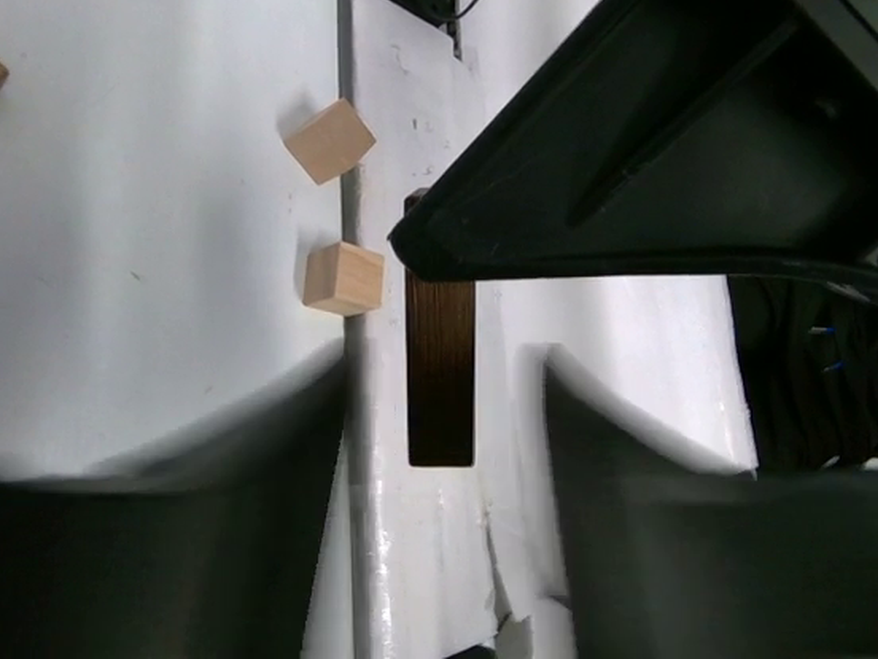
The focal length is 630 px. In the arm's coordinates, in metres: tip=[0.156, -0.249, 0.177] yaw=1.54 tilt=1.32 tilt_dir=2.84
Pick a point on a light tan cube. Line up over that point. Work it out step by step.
Light tan cube: pixel (345, 272)
Spot straight below the gripper: (163, 408)
Offset right in the image ~ 0.069 m
Offset up in the image ~ 0.073 m
Image right, in the arm's axes = (cos(yaw), sin(yaw)) = (cos(1.54), sin(1.54)) = (0.031, 1.000)
Image up, in the arm's axes = (-sin(yaw), cos(yaw)) = (-1.000, 0.031)
Move = offset right * image right + offset up * image up = 0.069 * (0.031, 1.000) + 0.073 * (-1.000, 0.031) = (-0.071, 0.071) m
Goal = tip + move = (0.156, -0.249) + (-0.071, 0.071) = (0.085, -0.178) m
Length of the move = sqrt((-0.071)**2 + 0.071**2) = 0.100 m
Lined up already (within 0.02 m)? 0.100 >= 0.02, so no
